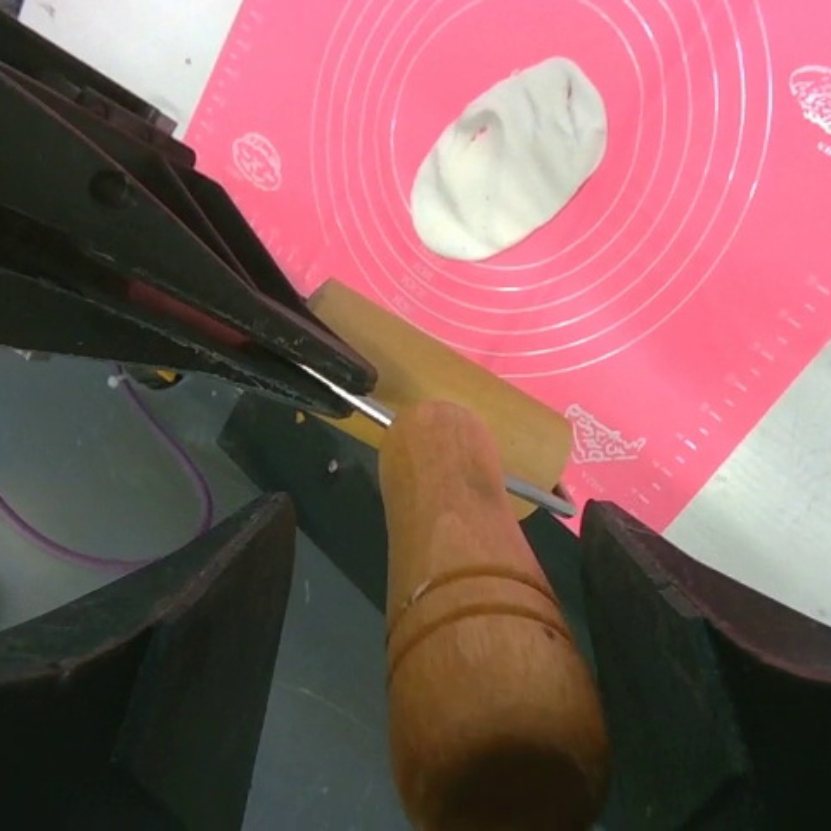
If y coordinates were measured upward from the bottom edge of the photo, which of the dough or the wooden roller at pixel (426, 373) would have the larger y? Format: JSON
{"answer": "the dough"}
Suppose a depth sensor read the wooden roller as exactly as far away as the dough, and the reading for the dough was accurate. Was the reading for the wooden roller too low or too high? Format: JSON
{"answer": "too high"}
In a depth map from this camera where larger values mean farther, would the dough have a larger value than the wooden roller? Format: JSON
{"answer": "yes"}
